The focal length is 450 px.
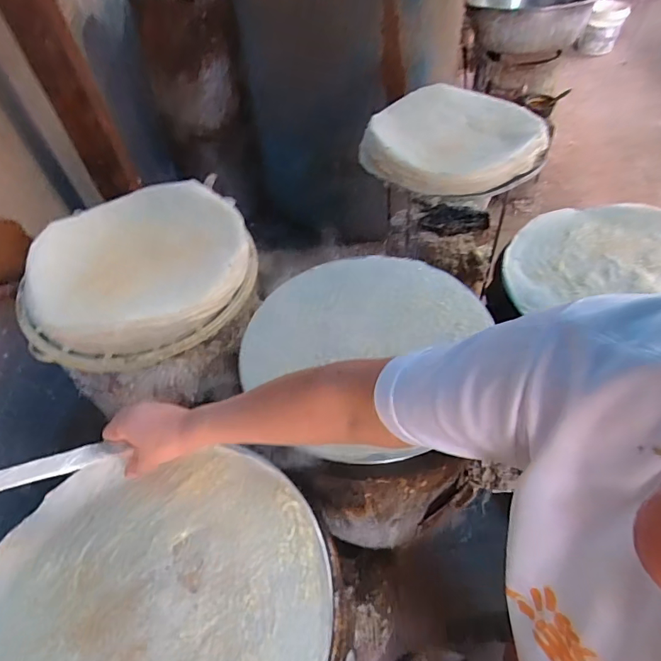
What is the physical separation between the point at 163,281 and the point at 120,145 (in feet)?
2.946

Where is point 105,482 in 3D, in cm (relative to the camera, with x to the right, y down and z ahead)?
(-27.9, 18.8, 55.8)

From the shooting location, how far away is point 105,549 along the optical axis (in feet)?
1.666

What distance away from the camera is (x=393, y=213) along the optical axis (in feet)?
4.113

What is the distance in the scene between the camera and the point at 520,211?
7.201 ft

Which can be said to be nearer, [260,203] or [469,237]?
[469,237]

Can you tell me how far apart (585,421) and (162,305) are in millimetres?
632

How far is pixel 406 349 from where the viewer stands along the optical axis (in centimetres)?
65.9

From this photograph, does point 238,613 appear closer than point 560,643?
No

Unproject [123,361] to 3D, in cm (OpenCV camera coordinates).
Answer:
(-32.3, 4.8, 70.5)

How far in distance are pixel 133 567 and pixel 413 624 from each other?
3.074 ft

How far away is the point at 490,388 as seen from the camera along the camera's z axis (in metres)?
0.282

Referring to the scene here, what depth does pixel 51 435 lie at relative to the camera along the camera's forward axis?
971 millimetres

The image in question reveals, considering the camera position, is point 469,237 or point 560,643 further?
point 469,237

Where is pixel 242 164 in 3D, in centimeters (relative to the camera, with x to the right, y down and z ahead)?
(-38.9, -73.0, 198.1)

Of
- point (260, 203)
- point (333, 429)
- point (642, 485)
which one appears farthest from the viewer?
point (260, 203)

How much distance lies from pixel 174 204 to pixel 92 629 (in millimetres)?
669

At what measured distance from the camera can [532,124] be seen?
930 mm

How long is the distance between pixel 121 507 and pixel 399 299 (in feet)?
1.563

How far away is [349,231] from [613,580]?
191.7 centimetres

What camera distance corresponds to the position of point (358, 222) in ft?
6.676

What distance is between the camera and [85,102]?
3.999 feet

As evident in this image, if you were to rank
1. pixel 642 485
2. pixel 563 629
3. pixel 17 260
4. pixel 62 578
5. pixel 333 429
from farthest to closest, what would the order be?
1. pixel 17 260
2. pixel 62 578
3. pixel 333 429
4. pixel 563 629
5. pixel 642 485
